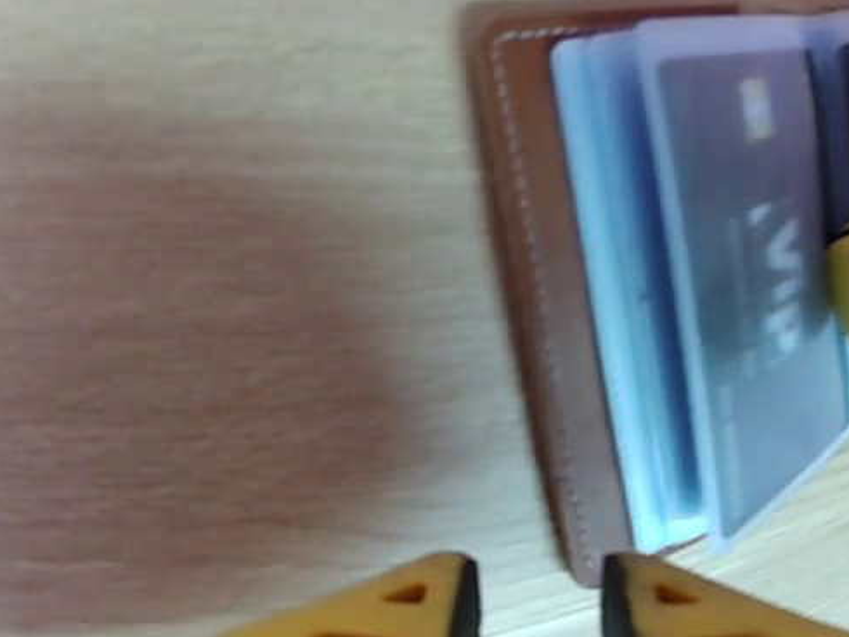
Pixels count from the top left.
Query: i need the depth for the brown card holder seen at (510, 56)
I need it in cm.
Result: About 12.1 cm
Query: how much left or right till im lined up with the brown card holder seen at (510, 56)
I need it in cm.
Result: Left 0.5 cm
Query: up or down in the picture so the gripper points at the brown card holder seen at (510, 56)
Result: Up
